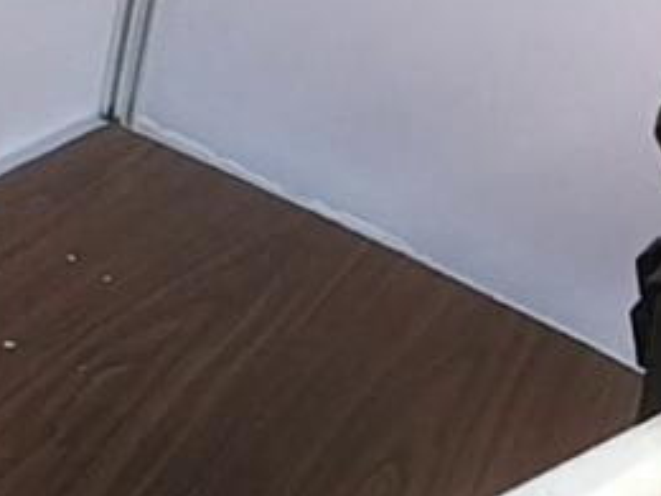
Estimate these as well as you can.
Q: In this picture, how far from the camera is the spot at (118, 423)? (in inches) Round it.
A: 20
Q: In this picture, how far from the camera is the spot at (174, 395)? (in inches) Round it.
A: 21
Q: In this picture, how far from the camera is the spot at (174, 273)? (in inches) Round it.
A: 26
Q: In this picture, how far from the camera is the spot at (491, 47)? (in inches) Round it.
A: 29
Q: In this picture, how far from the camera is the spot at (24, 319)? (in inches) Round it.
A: 23
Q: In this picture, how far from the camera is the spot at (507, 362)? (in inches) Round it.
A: 27
